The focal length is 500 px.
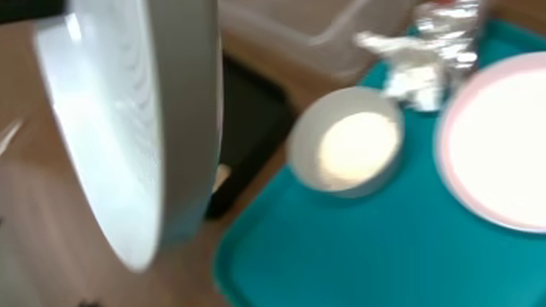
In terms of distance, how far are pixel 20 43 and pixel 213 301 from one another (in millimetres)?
557

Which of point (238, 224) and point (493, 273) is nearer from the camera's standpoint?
point (493, 273)

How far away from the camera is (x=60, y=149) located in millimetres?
809

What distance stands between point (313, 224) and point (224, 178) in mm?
126

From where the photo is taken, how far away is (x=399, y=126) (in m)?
0.49

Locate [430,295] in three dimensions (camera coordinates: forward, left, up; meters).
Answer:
(0.432, -0.142, -0.128)

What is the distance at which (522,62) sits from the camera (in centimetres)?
47.3

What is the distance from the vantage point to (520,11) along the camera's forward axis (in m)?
0.53

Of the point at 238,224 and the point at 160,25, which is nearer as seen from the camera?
the point at 160,25

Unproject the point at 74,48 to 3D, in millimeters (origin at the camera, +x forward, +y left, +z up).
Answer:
(252, 94, 50)

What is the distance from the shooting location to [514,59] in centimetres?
47.5

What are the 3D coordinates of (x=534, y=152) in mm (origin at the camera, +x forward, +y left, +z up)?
(440, -244, 1)

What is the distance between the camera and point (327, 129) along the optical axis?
556mm

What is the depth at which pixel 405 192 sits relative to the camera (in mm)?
490

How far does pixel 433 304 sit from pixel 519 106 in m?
0.21

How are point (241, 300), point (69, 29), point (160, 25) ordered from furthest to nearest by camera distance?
1. point (241, 300)
2. point (69, 29)
3. point (160, 25)

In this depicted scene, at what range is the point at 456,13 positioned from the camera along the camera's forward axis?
0.52 meters

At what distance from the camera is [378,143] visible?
51.5cm

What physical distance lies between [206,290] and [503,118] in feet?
1.19

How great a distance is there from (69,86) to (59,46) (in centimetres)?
2.0

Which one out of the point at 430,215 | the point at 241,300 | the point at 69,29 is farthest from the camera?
the point at 241,300

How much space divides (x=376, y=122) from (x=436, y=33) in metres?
0.11

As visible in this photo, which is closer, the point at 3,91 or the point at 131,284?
the point at 131,284
